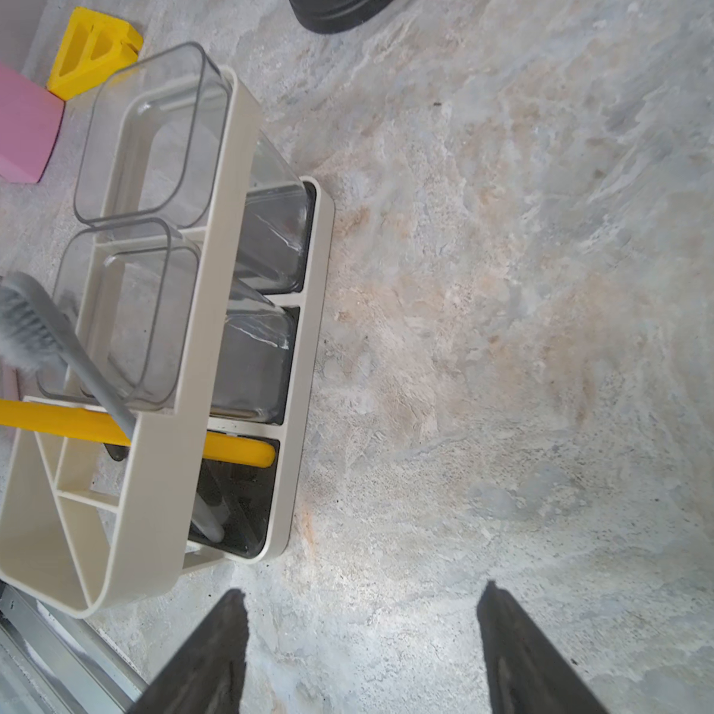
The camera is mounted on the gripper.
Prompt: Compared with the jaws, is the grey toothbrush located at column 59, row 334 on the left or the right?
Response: Left.

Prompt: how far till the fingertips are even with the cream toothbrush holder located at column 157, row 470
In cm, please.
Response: 6.1 cm.

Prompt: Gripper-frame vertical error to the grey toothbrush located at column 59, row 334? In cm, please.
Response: 4.3 cm up.

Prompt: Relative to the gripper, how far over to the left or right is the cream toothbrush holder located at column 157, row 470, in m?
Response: 0.081 m to the left.

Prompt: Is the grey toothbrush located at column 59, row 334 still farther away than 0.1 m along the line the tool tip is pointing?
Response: No.

